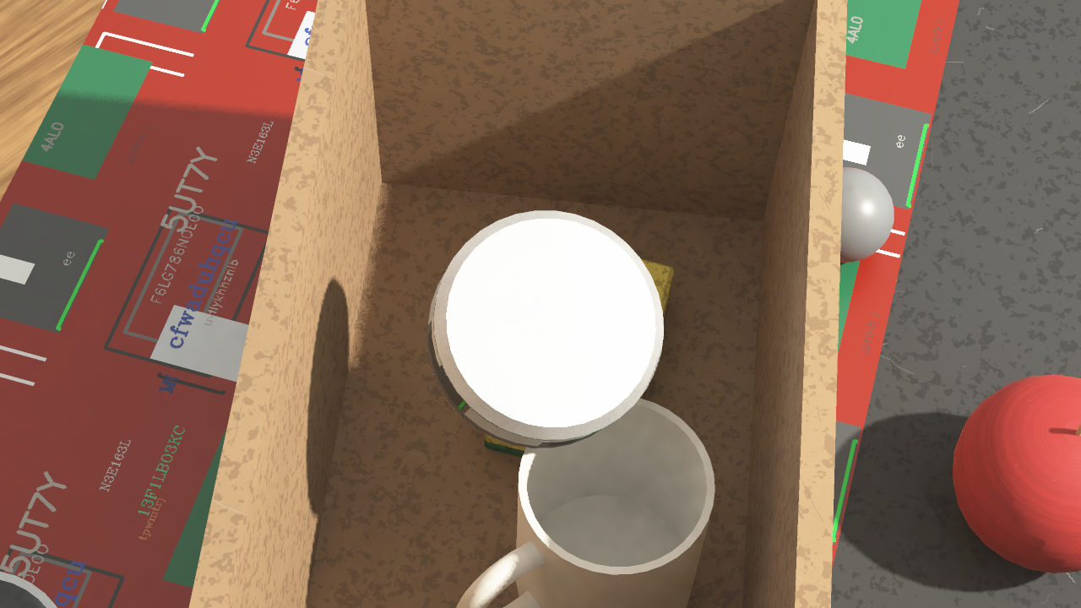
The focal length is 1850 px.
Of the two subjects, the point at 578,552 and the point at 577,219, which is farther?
the point at 578,552

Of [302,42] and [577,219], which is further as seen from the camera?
[302,42]

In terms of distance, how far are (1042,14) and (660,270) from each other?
10.47 inches

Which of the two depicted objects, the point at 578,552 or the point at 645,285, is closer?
the point at 645,285

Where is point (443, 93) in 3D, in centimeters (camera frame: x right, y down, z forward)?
(-4.2, -9.0, 79.4)

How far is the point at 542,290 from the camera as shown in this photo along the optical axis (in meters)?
0.670

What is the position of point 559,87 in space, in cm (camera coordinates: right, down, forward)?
(0.8, -9.2, 78.1)

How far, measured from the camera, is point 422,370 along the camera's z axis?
81.0cm

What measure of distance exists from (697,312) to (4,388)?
1.004ft

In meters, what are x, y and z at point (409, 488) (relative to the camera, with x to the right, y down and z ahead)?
(-0.056, 0.078, 0.781)

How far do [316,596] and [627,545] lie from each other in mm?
130

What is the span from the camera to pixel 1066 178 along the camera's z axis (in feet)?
2.866

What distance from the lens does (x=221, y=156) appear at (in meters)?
0.868

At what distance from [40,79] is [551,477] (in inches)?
55.51

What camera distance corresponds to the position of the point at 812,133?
674mm

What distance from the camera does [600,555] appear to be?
30.08 inches

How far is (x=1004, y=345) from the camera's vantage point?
827 mm

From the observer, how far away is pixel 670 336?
0.821 m

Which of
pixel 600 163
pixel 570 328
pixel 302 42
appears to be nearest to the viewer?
pixel 570 328

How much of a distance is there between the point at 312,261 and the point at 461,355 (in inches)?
2.65

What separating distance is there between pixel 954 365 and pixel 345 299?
271 millimetres

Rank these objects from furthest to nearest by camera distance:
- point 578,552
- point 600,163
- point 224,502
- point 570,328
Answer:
point 600,163
point 578,552
point 570,328
point 224,502

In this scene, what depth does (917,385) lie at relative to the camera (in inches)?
32.13
